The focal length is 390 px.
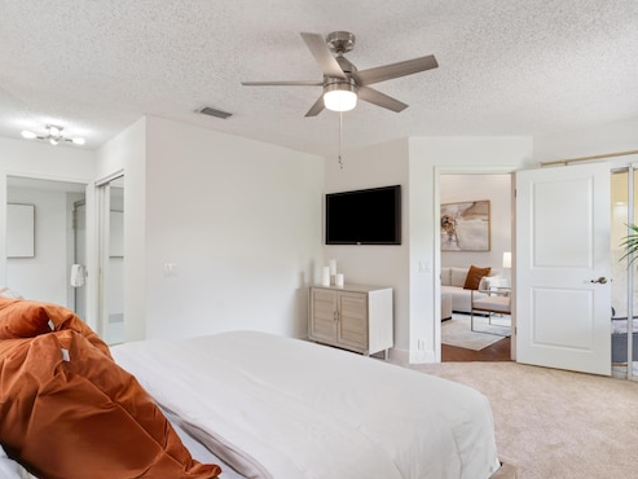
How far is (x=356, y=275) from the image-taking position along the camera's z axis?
467 cm

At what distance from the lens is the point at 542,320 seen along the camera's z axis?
377 cm

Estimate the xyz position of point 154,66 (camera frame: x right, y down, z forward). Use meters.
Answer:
(-1.07, -1.13, 2.60)

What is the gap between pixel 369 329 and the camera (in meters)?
3.92

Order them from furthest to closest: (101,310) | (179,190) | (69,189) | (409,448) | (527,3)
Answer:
(69,189), (101,310), (179,190), (527,3), (409,448)

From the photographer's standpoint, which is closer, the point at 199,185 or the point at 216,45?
the point at 216,45

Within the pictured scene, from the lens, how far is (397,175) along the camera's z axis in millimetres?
4245

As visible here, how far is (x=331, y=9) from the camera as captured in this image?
194cm

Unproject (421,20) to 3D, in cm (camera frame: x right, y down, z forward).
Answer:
(54, -115, 201)

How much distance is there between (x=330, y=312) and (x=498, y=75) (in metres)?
2.83

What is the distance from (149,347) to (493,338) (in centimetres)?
443

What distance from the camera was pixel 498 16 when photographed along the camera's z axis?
6.46 ft

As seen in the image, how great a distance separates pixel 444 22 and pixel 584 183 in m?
2.49

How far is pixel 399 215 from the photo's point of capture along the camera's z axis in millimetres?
4225

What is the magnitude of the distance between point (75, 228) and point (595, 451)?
21.6ft

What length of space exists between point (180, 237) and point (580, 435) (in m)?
3.49

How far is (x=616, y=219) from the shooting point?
3.55m

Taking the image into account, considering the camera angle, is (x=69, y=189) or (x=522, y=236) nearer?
(x=522, y=236)

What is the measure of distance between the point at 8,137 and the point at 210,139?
213cm

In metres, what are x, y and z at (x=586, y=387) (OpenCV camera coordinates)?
(2.31, 1.28, 3.21)

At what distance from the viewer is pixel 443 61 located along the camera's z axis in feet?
8.04

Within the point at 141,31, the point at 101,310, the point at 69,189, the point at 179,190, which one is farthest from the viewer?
the point at 69,189
